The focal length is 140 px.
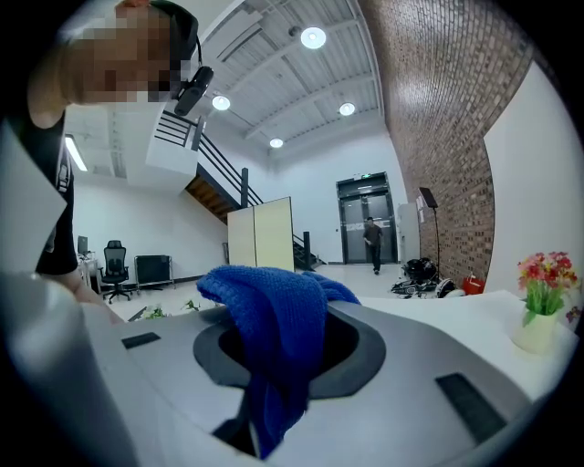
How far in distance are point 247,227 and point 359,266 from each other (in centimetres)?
384.7

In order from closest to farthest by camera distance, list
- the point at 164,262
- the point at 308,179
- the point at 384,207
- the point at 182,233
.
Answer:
the point at 164,262 < the point at 182,233 < the point at 384,207 < the point at 308,179

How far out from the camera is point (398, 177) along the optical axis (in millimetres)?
3921

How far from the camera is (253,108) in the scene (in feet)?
13.686

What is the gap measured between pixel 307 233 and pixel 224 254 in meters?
2.931

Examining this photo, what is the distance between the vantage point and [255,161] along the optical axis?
5.963 meters

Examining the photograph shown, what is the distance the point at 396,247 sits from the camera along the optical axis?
407.0 centimetres

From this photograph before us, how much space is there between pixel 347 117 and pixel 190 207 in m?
6.996

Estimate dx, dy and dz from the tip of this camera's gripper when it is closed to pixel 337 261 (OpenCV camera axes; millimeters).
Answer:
(1765, 1146, 5028)

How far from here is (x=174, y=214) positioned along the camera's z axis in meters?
3.208

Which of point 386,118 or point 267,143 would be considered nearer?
point 386,118

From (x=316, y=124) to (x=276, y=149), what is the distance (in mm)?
2524

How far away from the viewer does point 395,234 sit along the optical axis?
13.466ft

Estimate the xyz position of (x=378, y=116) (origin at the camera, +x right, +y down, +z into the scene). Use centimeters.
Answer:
(348.0, -460.4, 405.8)

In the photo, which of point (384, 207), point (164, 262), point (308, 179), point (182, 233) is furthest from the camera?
point (308, 179)

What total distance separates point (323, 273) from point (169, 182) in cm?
486.5

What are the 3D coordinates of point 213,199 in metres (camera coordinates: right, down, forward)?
(-2.251, -0.903, 3.644)

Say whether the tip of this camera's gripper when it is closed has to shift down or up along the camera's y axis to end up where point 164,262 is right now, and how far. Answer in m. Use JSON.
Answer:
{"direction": "down", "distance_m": 0.719}

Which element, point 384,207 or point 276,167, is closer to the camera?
point 384,207

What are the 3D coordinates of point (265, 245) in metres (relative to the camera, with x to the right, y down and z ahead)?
(-0.536, 0.310, 2.732)

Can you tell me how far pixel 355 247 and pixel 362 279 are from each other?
2.034 m

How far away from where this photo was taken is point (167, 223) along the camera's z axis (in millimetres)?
3025

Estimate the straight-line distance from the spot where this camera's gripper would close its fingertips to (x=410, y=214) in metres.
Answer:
4.477

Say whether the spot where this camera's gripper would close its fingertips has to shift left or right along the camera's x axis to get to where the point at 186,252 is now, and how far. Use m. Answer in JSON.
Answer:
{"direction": "left", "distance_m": 3.055}

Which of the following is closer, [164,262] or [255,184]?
[164,262]

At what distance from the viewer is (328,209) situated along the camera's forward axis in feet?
17.599

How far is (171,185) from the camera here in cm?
270.9
